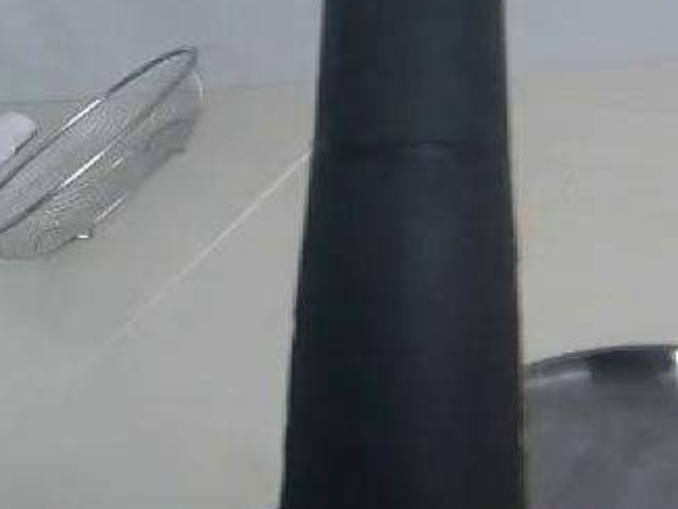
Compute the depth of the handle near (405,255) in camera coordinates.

0.084 metres

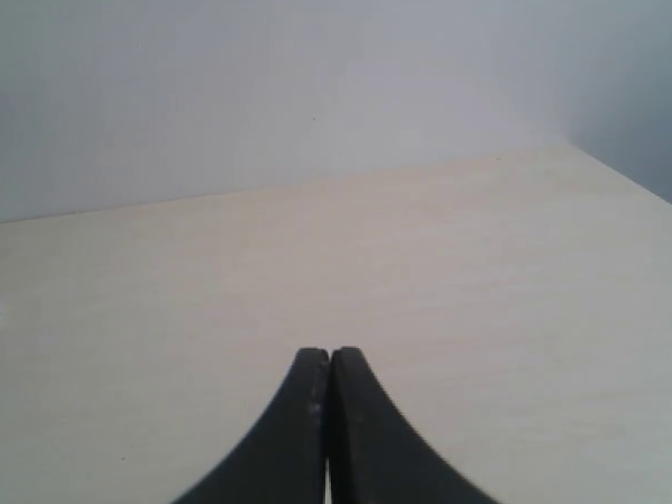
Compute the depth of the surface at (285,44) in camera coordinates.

0.606 metres

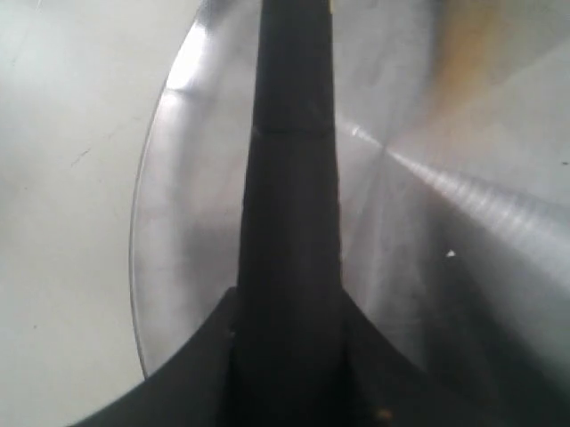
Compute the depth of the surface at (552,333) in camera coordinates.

0.109 metres

